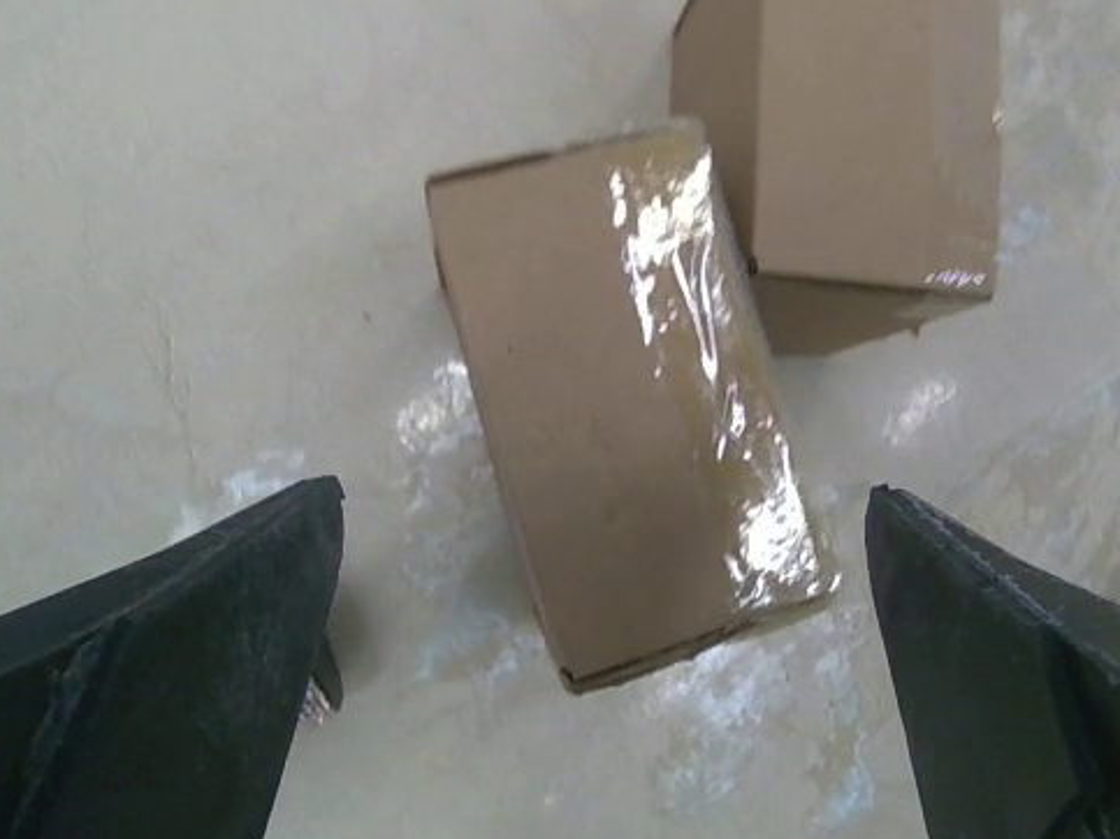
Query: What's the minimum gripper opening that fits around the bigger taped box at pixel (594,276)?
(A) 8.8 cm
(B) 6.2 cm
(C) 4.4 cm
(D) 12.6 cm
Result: (B)
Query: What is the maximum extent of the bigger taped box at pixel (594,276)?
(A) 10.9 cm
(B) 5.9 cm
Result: (A)
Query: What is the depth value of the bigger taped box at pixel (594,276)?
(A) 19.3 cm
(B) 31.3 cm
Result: (A)
